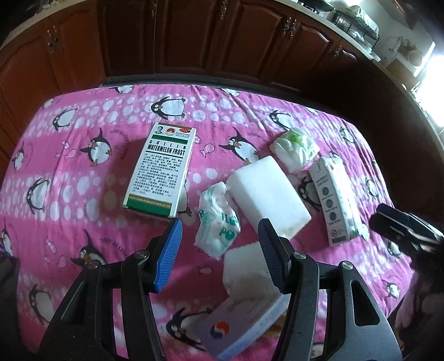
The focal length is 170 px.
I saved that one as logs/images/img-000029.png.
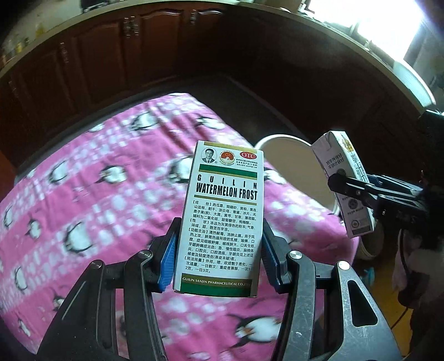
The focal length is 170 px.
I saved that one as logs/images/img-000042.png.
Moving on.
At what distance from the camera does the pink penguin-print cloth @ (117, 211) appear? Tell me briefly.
The camera is 0.196 metres from the pink penguin-print cloth @ (117, 211).

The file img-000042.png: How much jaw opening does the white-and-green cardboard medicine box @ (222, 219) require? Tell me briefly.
0.049 metres

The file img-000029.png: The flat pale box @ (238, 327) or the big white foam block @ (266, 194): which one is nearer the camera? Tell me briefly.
The flat pale box is the nearer one.

